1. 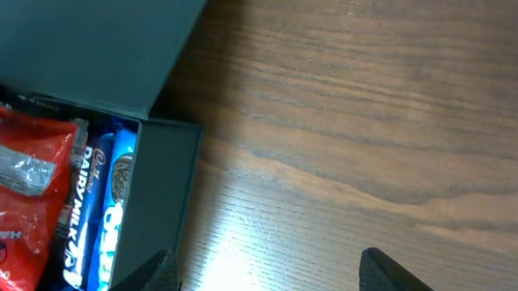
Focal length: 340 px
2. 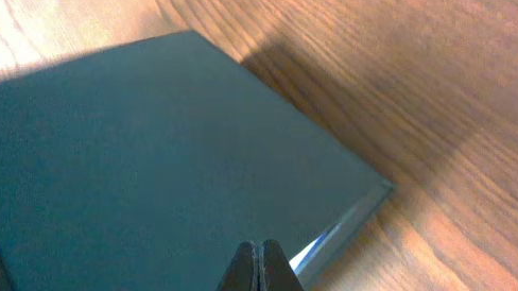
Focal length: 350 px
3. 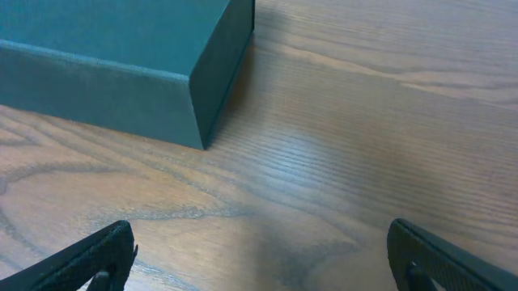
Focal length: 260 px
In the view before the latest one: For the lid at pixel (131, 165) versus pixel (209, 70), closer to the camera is the lid at pixel (131, 165).
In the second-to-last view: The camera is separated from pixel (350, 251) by 28.7 centimeters.
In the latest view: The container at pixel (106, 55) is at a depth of 16.3 centimeters.
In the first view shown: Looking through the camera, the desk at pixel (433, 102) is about 22.4 centimeters away.
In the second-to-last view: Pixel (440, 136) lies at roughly 26.9 centimeters from the camera.
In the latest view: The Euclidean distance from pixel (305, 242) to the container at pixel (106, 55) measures 18.1 centimeters.
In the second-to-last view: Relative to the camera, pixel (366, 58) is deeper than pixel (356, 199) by 9.4 centimeters.
